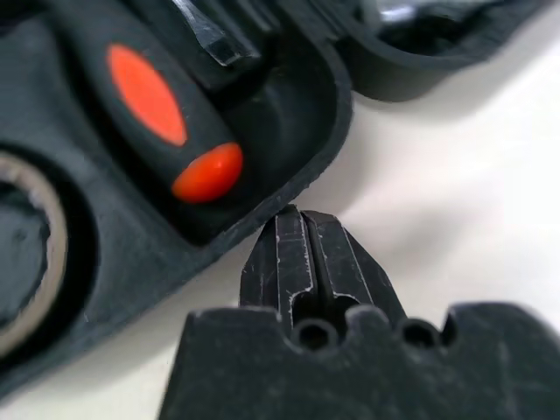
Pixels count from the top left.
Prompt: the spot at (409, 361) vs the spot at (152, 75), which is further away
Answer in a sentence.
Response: As for the spot at (409, 361) and the spot at (152, 75), the farther away is the spot at (152, 75).

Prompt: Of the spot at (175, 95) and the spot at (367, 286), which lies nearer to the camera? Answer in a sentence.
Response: Of the spot at (175, 95) and the spot at (367, 286), the one in front from the camera's view is the spot at (367, 286).

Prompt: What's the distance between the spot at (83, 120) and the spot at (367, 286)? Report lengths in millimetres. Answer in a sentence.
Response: A straight line from the spot at (83, 120) to the spot at (367, 286) would be 86 mm long.

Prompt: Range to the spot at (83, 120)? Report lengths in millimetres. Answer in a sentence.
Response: The range from the camera to the spot at (83, 120) is 95 mm.

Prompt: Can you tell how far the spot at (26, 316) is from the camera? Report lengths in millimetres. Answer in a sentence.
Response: The spot at (26, 316) lies at roughly 80 mm from the camera.

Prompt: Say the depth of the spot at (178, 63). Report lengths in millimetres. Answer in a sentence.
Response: The distance between the lens and the spot at (178, 63) is 104 mm.

